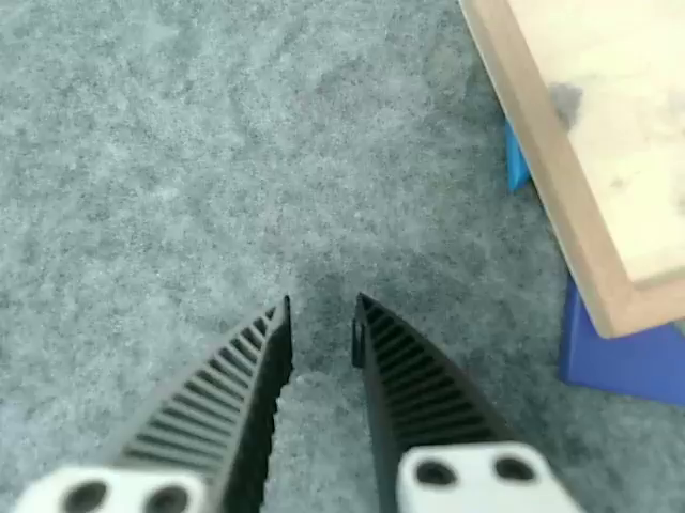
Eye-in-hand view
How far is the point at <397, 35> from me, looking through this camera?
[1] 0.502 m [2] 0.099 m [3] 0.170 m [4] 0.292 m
[3] 0.170 m
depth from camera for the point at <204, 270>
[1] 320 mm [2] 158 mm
[2] 158 mm
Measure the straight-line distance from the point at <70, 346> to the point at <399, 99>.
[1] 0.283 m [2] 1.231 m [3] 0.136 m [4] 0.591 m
[3] 0.136 m
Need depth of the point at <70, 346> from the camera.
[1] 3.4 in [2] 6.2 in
[2] 6.2 in
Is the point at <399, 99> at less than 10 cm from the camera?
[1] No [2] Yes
[1] No
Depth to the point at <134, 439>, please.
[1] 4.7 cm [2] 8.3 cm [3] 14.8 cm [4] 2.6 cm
[2] 8.3 cm
